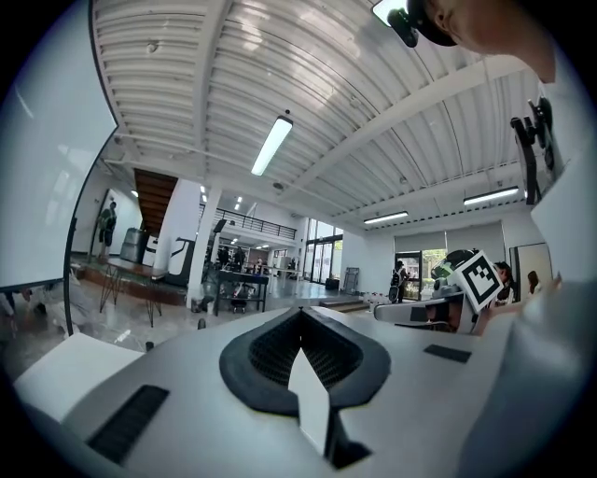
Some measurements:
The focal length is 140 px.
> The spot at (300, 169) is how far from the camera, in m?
2.45 m
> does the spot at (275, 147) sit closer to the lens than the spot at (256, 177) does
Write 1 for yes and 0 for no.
1
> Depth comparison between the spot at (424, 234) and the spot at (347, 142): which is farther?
the spot at (424, 234)
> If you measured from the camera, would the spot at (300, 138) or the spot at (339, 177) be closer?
the spot at (300, 138)
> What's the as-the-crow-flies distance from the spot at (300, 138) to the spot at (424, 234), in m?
4.69 m
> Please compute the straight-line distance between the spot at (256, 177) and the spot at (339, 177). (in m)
1.75 m
